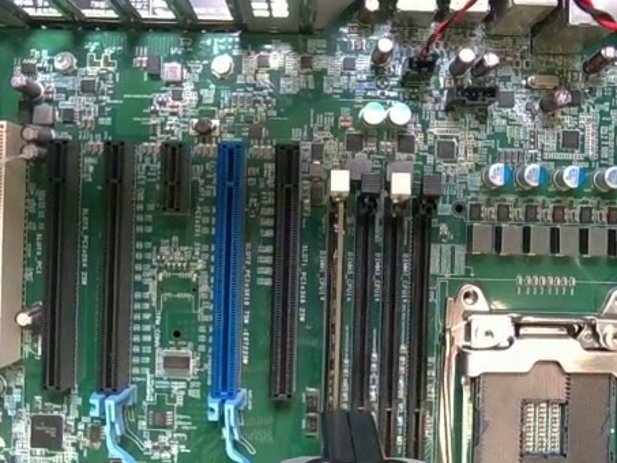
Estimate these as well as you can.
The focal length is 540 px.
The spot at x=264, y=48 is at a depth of 0.200 m.
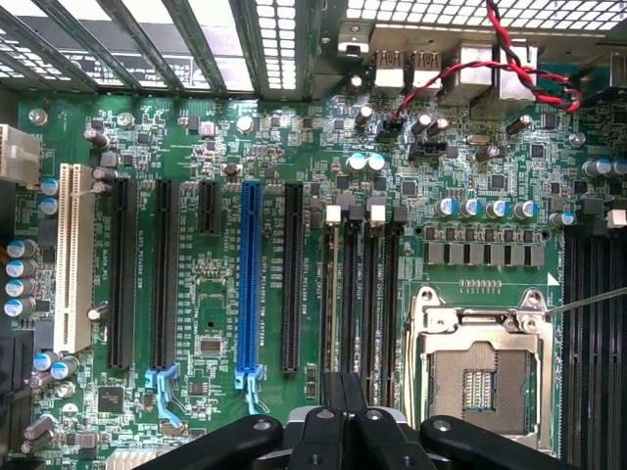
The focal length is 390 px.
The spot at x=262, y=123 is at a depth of 0.195 m.
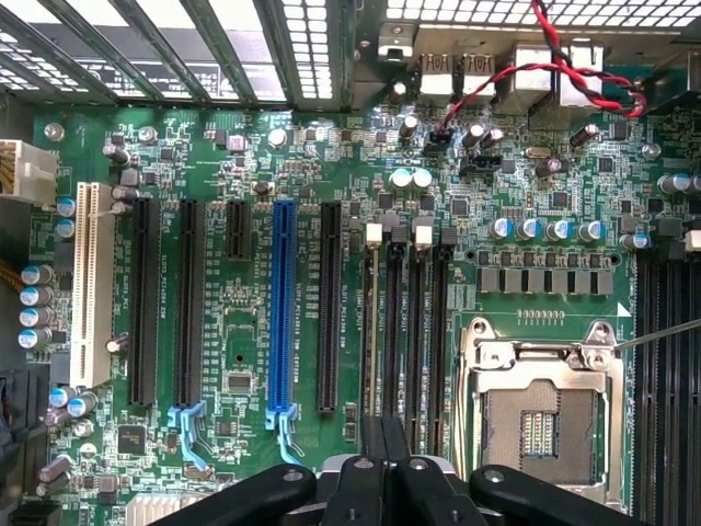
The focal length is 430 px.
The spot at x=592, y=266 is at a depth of 0.197 m.
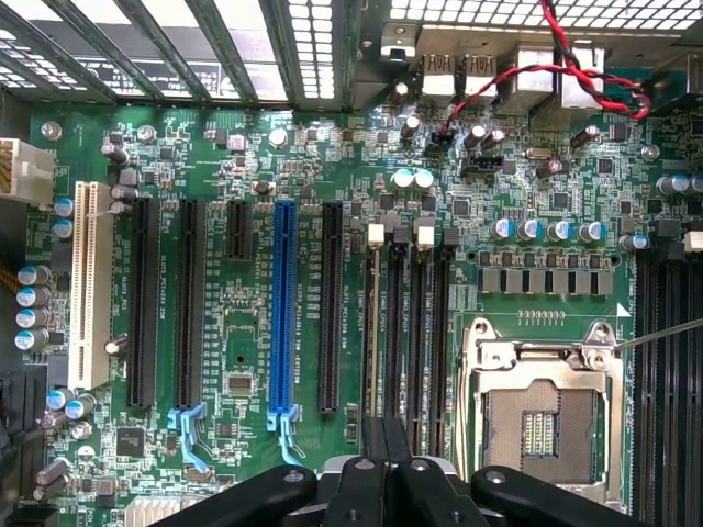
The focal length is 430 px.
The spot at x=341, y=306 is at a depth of 0.195 m.
